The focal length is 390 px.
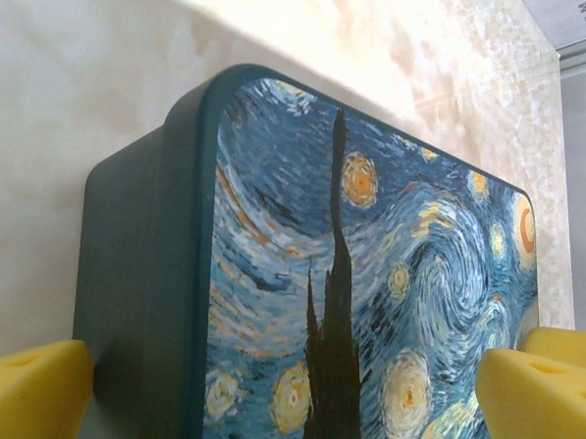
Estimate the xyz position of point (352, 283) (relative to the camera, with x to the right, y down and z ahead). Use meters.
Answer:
(0.013, 0.014, 0.084)

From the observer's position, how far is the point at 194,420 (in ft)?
0.190

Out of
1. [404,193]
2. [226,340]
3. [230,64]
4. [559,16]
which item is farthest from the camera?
[559,16]

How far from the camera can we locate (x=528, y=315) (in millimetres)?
160

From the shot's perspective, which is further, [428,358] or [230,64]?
[230,64]

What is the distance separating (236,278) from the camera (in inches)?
2.59

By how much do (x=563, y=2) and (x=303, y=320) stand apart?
665mm

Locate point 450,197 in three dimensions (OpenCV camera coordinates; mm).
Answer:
(46, -6, 114)

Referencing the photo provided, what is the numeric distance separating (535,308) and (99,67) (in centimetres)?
19.2

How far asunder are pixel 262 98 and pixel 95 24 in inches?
3.38

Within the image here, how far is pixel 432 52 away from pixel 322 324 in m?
0.276

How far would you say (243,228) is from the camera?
67 millimetres

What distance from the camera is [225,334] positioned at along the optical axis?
0.207 ft

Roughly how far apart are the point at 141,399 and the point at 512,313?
5.41 inches

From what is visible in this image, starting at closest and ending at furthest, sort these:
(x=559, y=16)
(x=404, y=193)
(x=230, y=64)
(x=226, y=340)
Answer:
(x=226, y=340), (x=404, y=193), (x=230, y=64), (x=559, y=16)

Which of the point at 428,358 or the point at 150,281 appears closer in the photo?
the point at 150,281

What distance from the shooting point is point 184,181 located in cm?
6.5

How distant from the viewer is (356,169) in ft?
0.284

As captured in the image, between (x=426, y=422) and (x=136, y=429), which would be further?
(x=426, y=422)

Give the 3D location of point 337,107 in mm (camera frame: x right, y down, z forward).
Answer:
(9, -24, 83)

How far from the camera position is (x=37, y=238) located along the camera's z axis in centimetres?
10.5

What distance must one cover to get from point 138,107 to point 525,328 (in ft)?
0.557

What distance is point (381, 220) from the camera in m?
0.092
